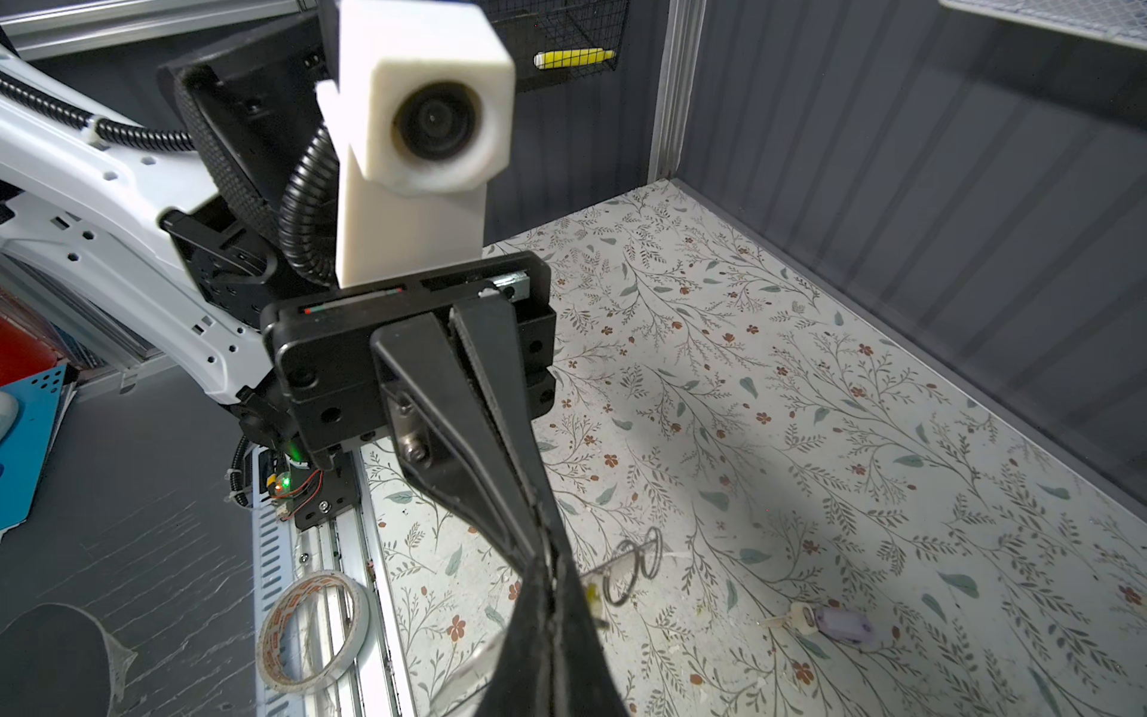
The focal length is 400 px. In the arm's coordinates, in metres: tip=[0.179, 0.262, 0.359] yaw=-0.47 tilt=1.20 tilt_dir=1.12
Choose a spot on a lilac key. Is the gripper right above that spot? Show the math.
Lilac key: pixel (837, 623)
Where the gripper would land: (576, 699)
Offset right in the picture ≈ 0.243 m
Offset up in the picture ≈ 0.052 m
Picture right, in the arm's axes = (cos(yaw), sin(yaw)) = (cos(-0.47), sin(-0.47)) = (0.892, -0.453)
Picture up, in the arm's axes = (-sin(yaw), cos(yaw)) = (0.453, 0.892)
Move = offset right × picture right + offset up × picture up = 0.243 × (0.892, -0.453) + 0.052 × (0.453, 0.892) = (0.240, -0.064) m
Goal = tip + move = (0.179, 0.262) + (0.240, -0.064) = (0.419, 0.198) m
Length of the move = √(0.240² + (-0.064)²) = 0.248 m
Lined up (within 0.02 m)? 0.248 ≥ 0.02, so no
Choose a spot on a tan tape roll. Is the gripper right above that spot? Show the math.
Tan tape roll: pixel (312, 631)
Where the gripper would land: (576, 699)
Offset right in the picture ≈ -0.257 m
Offset up in the picture ≈ 0.048 m
Picture right, in the arm's axes = (cos(yaw), sin(yaw)) = (cos(-0.47), sin(-0.47)) = (0.892, -0.453)
Picture up, in the arm's axes = (-sin(yaw), cos(yaw)) = (0.453, 0.892)
Move = offset right × picture right + offset up × picture up = -0.257 × (0.892, -0.453) + 0.048 × (0.453, 0.892) = (-0.208, 0.159) m
Goal = tip + move = (0.179, 0.262) + (-0.208, 0.159) = (-0.029, 0.421) m
Length of the move = √((-0.208)² + 0.159²) = 0.262 m
Lined up (within 0.02 m)? 0.262 ≥ 0.02, so no
